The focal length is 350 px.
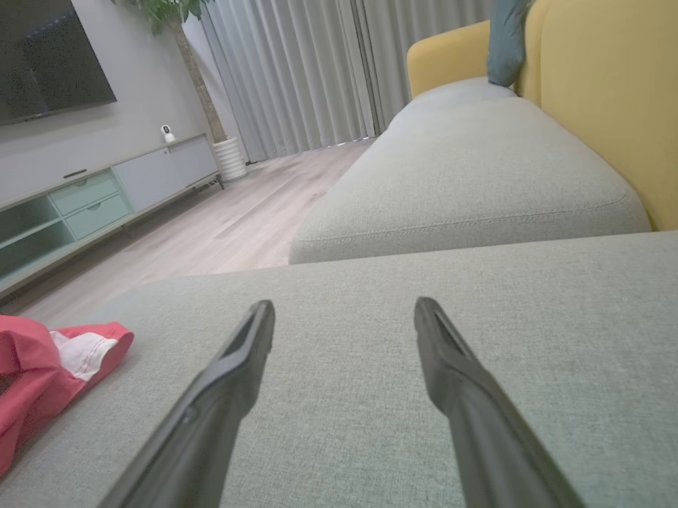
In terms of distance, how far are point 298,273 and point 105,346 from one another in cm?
20.4

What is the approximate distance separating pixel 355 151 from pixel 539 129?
8.267 ft

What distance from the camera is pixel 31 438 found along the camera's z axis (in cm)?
25.9

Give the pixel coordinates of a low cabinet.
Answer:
(63, 211)

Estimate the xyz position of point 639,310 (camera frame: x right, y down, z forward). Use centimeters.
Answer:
(18.9, 3.5, 21.1)

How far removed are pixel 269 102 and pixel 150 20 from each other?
4.131 ft

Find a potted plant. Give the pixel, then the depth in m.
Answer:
[232, 159], 3.464 m

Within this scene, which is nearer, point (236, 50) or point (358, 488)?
point (358, 488)

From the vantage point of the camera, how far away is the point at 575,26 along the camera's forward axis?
0.82m

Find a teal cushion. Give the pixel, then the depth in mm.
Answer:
(506, 39), 1465 mm

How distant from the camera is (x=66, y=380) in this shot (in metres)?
0.29

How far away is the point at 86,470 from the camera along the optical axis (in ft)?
0.70

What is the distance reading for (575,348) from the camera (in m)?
0.20

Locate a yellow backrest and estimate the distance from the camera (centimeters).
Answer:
(670, 106), 42.9 centimeters

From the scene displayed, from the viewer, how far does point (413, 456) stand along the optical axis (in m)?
0.16

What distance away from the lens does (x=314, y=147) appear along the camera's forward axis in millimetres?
3968

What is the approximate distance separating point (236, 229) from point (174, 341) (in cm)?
171.8

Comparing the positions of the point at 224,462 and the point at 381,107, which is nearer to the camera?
the point at 224,462

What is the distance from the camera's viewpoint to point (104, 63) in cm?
266.3

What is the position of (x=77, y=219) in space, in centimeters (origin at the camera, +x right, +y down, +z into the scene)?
(-152.7, -20.4, 202.4)

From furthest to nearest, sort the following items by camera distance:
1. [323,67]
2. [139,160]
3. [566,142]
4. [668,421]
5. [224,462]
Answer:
1. [323,67]
2. [139,160]
3. [566,142]
4. [668,421]
5. [224,462]
